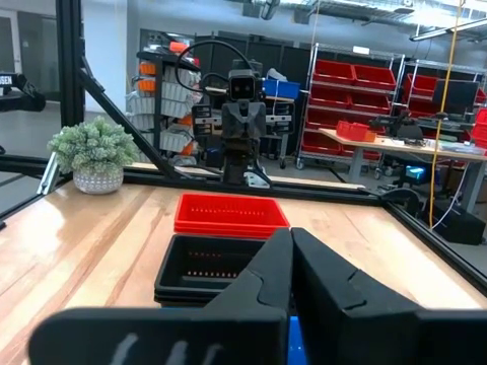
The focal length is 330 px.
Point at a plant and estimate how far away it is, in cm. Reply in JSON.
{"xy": [94, 148], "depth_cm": 59.6}
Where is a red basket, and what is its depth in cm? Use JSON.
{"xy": [335, 72], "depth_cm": 436.1}
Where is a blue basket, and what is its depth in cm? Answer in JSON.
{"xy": [288, 87], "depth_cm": 422.0}
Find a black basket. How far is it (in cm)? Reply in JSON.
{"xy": [205, 260], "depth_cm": 39.6}
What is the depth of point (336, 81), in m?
4.343
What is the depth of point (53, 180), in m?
0.649
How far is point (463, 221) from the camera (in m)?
2.806
